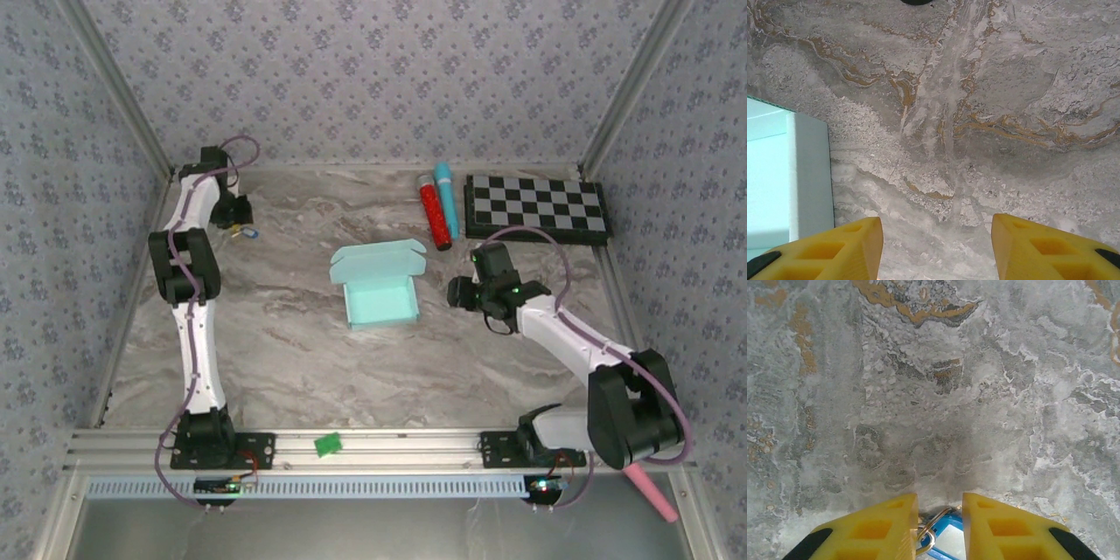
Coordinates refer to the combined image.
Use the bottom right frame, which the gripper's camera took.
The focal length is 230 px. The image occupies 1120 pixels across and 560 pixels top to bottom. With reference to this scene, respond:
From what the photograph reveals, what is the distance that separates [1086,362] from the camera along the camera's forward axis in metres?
0.092

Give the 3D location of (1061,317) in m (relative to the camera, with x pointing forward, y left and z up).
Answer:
(0.087, -0.048, 0.039)

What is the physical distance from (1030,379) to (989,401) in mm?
18

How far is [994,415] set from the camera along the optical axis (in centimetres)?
9.2

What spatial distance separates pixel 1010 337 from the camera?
3.40 inches

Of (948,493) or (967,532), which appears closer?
(967,532)

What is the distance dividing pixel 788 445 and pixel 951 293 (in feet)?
0.270

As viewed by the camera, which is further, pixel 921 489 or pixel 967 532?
pixel 921 489

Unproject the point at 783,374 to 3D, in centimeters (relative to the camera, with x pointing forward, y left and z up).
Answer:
(8.1, 5.4, 1.6)

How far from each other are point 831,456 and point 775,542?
0.045 meters

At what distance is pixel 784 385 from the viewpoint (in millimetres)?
81

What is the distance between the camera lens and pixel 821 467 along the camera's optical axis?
0.089 metres

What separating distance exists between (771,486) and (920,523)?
0.062 metres

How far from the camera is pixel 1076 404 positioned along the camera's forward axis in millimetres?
95

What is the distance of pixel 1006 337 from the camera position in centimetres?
8.6

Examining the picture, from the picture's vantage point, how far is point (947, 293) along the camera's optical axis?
0.265ft
